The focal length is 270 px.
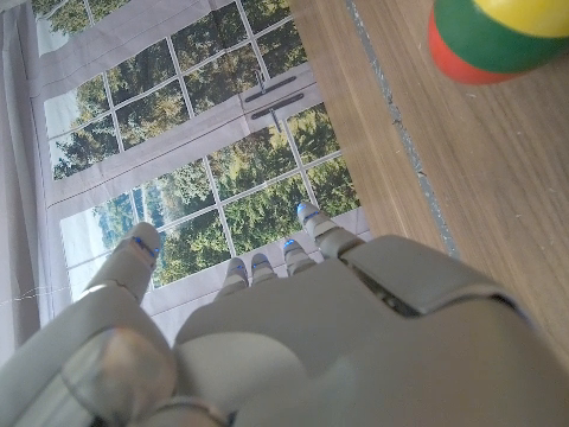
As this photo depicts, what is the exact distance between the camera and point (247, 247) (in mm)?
562

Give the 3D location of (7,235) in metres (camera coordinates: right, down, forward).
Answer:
(-0.686, 0.050, 0.581)

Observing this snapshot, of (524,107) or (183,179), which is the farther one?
(183,179)

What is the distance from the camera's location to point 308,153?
1.938ft

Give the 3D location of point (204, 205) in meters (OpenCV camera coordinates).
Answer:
(-0.184, -0.016, 0.585)

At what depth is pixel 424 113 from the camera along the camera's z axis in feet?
0.865

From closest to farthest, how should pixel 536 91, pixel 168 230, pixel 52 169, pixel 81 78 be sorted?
1. pixel 536 91
2. pixel 168 230
3. pixel 52 169
4. pixel 81 78

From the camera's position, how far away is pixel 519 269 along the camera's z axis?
212mm

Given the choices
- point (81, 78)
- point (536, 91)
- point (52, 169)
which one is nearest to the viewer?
point (536, 91)

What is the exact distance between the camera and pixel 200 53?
0.654m

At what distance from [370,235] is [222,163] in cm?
34.9

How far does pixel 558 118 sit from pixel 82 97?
897mm

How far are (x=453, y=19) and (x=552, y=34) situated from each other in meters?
0.033

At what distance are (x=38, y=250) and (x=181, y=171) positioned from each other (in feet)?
1.332

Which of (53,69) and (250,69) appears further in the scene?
(53,69)

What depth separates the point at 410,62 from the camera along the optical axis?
261mm

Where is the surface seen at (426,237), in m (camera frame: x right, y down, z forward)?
(0.164, 0.027, 0.334)

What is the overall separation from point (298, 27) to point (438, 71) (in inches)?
19.40

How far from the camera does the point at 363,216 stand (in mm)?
562

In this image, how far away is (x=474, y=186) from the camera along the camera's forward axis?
231 millimetres

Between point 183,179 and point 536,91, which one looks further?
point 183,179

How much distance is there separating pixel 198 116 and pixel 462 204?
562mm

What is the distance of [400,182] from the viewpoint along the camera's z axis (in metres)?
0.355
